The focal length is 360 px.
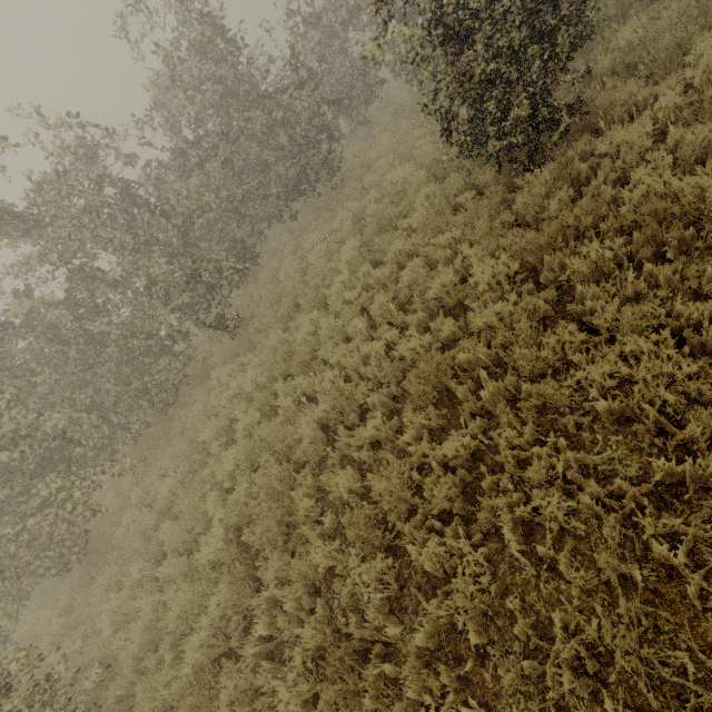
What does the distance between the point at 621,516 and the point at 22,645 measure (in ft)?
38.9

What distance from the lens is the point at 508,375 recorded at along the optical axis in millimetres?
4285

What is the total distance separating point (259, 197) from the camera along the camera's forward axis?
1106 cm

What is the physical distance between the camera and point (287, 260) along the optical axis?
38.4ft

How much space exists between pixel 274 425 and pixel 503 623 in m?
4.76

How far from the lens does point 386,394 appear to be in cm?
582

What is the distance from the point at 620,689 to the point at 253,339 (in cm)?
939

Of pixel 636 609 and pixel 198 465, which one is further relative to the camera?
pixel 198 465

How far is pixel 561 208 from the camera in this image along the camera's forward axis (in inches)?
215

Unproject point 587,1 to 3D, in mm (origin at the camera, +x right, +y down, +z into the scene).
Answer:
(4284, -6543, 6574)

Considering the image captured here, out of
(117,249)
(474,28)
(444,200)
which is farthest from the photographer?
(117,249)

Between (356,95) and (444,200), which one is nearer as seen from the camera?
(444,200)

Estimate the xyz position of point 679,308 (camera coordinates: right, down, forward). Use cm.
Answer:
(340, -50, 374)

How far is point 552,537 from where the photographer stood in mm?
3510

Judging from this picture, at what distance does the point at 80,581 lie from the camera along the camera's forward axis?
8.20 m

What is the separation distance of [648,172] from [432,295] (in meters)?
3.27

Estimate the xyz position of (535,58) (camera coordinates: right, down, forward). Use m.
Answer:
(2.80, -4.64, 5.55)

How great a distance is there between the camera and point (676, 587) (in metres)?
2.83

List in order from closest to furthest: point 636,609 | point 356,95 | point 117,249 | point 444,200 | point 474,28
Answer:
point 636,609, point 474,28, point 444,200, point 117,249, point 356,95

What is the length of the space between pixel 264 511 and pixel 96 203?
24.2 feet

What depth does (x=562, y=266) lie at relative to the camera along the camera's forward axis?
5.04 m

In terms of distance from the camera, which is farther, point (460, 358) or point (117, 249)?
point (117, 249)
